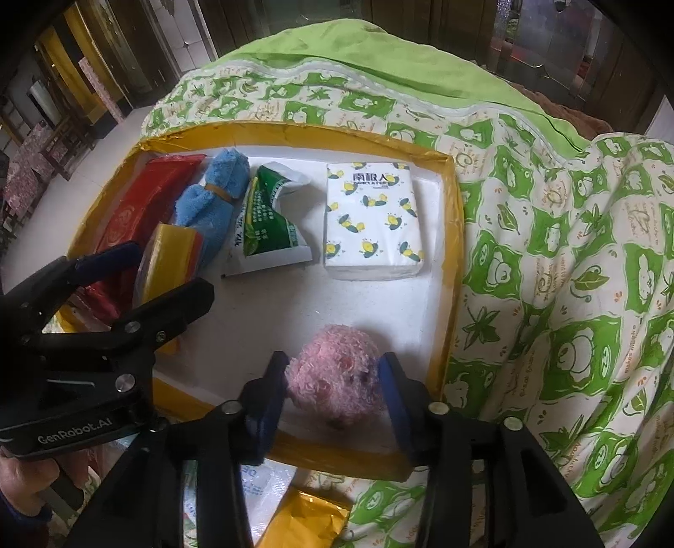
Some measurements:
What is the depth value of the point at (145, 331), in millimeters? 77 mm
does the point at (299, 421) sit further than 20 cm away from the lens Nope
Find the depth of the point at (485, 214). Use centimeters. 13.9 cm
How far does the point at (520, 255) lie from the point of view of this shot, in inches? 5.5 in
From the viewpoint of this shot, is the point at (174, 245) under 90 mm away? Nope
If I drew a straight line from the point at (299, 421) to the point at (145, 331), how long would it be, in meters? 0.095 m
